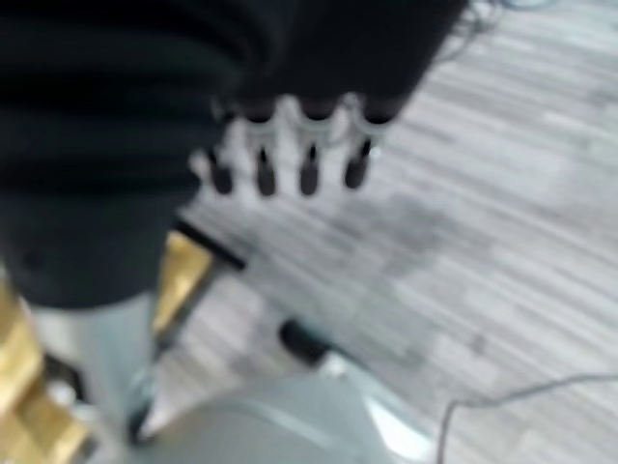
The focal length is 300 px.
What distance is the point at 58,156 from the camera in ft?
0.24

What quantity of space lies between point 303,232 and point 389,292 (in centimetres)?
22.4

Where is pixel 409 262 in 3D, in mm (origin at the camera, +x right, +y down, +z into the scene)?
(237, 32, 626)

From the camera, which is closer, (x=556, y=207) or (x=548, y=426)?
(x=548, y=426)

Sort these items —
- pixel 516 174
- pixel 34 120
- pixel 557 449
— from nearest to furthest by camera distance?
pixel 34 120, pixel 557 449, pixel 516 174

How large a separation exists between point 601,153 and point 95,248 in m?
0.92

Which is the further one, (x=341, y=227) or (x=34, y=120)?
(x=341, y=227)

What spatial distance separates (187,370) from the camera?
0.64m

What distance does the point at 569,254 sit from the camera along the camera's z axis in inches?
22.95

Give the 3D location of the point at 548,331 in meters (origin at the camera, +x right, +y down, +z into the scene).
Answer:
(0.455, 0.151, 0.545)

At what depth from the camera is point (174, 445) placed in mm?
90

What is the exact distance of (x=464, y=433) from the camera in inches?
20.33

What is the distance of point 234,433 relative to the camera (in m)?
0.09

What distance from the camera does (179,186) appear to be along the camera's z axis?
94mm

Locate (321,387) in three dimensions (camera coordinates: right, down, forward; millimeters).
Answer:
(16, 85, 184)

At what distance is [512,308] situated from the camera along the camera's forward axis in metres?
0.57

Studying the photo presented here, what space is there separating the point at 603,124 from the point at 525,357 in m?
0.55

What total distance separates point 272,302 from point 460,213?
43.8cm

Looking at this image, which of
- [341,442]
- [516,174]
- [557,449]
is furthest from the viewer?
[516,174]

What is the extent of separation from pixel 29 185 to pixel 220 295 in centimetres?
62.1

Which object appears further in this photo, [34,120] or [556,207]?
[556,207]

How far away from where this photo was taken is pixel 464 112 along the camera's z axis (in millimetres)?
722

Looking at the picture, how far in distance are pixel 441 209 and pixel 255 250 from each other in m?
0.42
